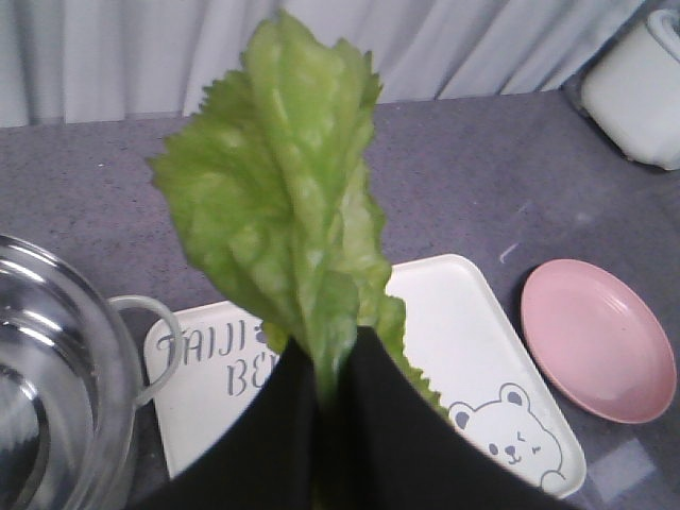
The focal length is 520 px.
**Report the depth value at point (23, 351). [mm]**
Approximately 384 millimeters.

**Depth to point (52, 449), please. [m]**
0.372 meters or so.

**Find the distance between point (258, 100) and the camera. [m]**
Point (258, 100) sits about 0.095 meters away.

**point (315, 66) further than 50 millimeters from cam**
Yes.

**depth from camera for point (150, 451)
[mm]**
Roughly 419 millimeters from the viewpoint.

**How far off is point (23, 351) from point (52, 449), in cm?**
I'd say 7.3 centimeters.

